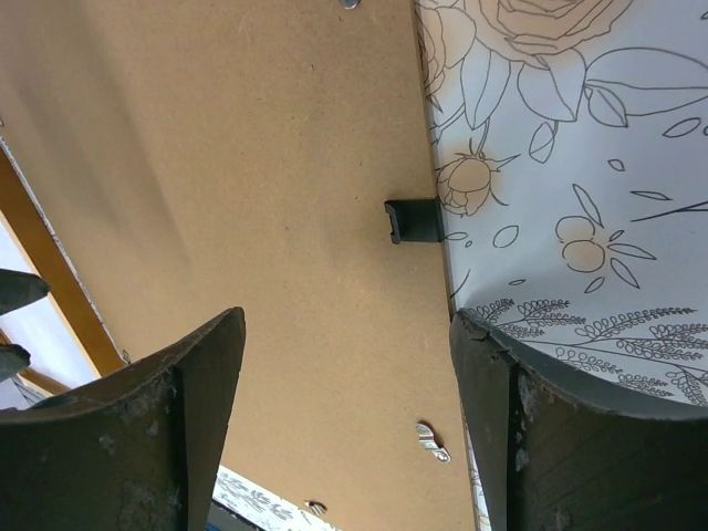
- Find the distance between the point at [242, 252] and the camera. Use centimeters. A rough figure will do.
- 20 centimeters
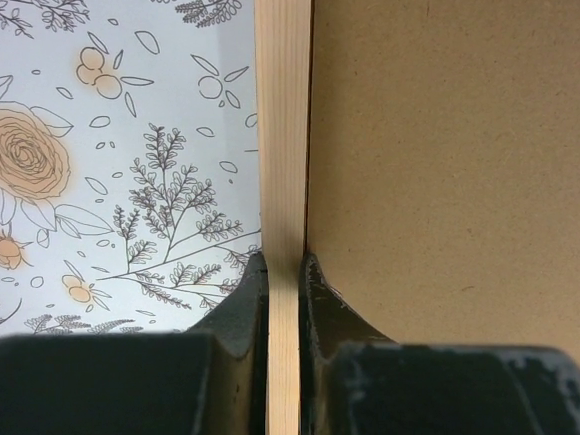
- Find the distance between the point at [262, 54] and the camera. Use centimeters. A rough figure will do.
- 11 centimeters
